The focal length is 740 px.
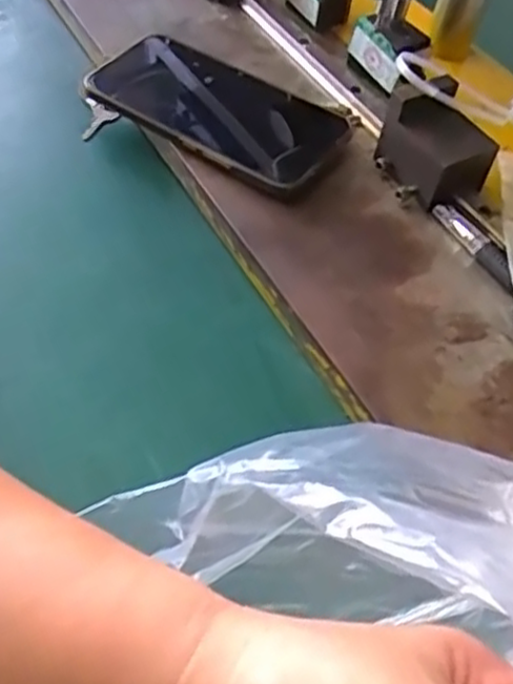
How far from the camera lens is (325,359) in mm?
364

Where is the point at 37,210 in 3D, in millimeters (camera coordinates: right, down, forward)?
(-129, -77, 422)

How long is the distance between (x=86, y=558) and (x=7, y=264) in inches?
8.14

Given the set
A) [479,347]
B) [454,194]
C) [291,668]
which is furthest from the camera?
[454,194]

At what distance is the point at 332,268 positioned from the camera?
0.388 m

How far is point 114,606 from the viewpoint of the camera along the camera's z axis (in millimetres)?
236

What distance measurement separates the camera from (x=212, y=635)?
23.6 centimetres

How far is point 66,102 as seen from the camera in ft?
1.559

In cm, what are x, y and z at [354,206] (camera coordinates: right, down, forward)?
(5.6, -7.7, 41.5)

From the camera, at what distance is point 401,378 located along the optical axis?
354 mm

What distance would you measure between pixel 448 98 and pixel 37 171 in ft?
0.816

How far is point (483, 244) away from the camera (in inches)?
15.63

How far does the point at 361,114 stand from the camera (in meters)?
0.459

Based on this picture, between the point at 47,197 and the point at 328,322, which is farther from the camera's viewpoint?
the point at 47,197

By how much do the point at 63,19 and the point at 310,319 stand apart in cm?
34.4

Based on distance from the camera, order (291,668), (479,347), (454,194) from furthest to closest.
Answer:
(454,194) > (479,347) > (291,668)

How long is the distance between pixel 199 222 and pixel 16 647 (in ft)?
0.828

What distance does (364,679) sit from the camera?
0.727 feet

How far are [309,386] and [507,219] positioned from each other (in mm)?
141

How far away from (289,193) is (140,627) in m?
0.253

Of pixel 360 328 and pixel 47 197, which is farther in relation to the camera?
pixel 47 197

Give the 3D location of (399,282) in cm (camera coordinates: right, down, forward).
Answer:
(7.4, -3.2, 38.6)

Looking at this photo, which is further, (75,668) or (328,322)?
(328,322)
